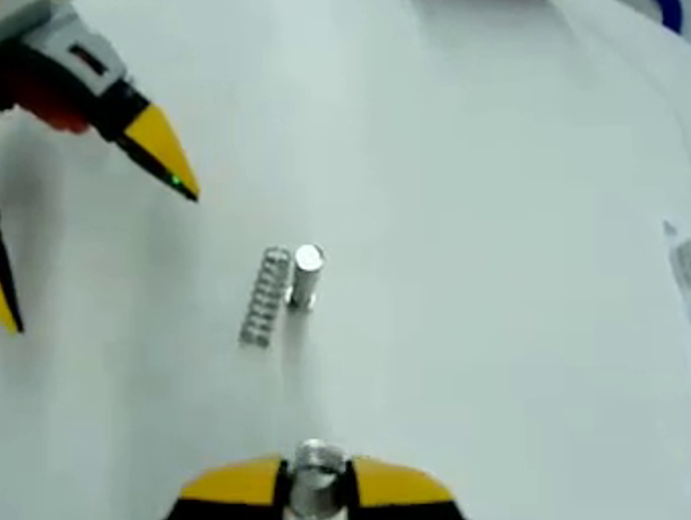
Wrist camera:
How far does pixel (241, 231) lie from the point of view of this shot, in inches? Answer: 9.5
Estimate depth: pixel (542, 179). In inches, please. Answer: 11.9
What is the distance between the camera and pixel (427, 213), in inches? Answer: 10.6
What depth would a depth sensor at the camera report for pixel (524, 201), in inches? Answer: 11.4
Does pixel (467, 411) lie farther from the camera than pixel (641, 183)? Answer yes or no. Answer: no
Camera-to-pixel (572, 450) range, in inches? Answer: 8.7
Report the point-to-point distance between pixel (524, 201) and pixel (241, 231). In inches, please. Answer: 7.8
